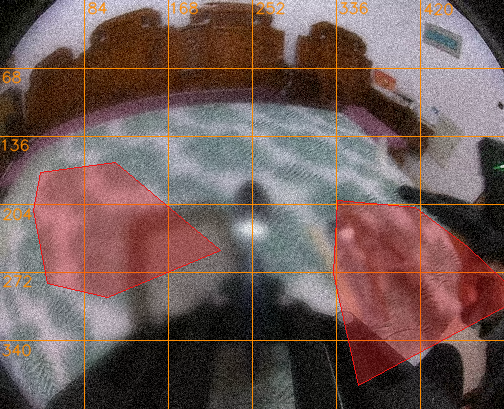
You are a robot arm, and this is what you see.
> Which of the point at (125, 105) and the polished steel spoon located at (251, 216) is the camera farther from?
The point at (125, 105)
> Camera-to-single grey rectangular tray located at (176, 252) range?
237 mm
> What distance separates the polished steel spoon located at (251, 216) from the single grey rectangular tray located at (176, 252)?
147 mm
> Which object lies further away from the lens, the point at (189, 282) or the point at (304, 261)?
The point at (304, 261)
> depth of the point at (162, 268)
220 mm
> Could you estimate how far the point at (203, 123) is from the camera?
469 mm
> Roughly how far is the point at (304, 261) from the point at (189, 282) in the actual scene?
154 mm
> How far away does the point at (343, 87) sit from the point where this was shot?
681 mm
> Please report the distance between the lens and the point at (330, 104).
797 mm
